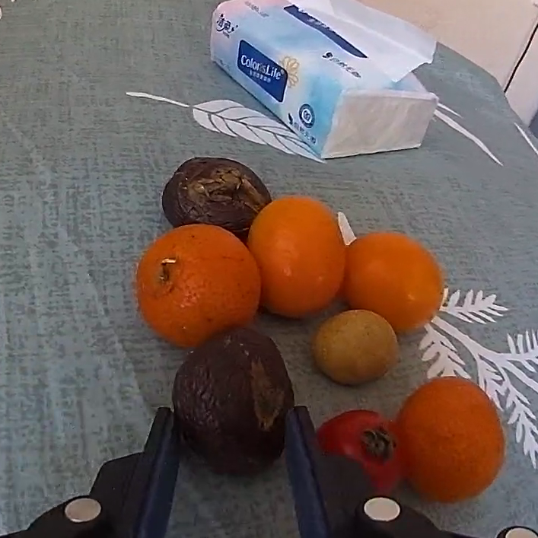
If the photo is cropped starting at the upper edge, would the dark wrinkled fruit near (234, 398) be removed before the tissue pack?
no

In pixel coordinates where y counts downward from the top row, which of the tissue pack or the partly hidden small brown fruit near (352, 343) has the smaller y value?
the tissue pack

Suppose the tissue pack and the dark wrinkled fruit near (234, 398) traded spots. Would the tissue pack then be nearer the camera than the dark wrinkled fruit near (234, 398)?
yes

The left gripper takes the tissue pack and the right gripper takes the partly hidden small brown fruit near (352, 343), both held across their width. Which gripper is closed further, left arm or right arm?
right arm

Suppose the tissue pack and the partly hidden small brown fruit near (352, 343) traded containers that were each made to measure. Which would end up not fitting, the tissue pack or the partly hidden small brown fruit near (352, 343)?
the tissue pack

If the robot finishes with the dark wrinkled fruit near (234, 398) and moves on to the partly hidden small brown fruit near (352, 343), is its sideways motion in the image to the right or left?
right

